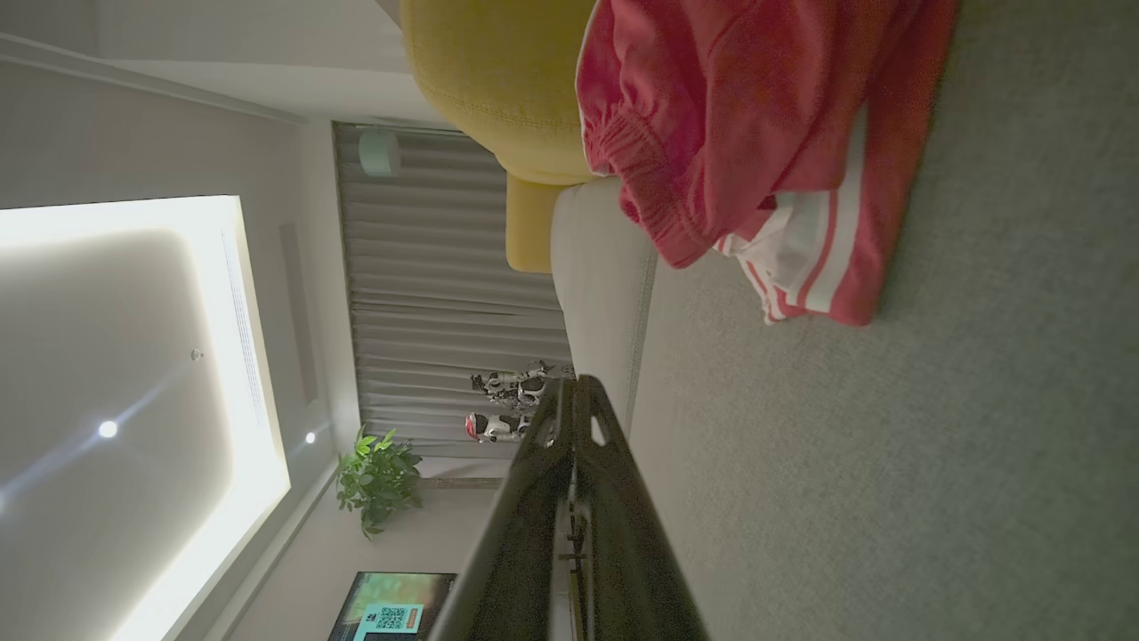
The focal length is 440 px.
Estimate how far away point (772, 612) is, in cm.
20.4
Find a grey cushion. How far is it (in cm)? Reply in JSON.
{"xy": [607, 290], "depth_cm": 76.6}
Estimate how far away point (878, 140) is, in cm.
13.8
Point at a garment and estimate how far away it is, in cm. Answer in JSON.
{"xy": [730, 85], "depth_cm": 13.2}
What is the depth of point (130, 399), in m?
2.14
